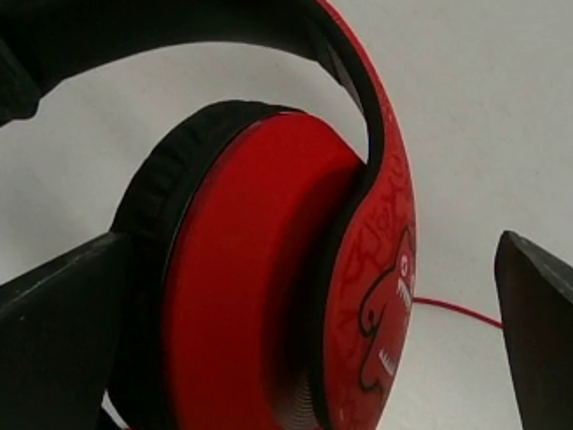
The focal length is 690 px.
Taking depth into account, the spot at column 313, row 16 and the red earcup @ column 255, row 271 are 93 mm apart.
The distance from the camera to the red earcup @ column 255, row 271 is 141 mm.
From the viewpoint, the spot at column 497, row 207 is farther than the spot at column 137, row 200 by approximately 265 mm.
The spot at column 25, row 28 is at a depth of 235 mm.
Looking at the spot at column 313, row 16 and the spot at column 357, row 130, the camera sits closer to the spot at column 313, row 16.
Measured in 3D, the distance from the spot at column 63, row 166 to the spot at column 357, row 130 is 170 mm.
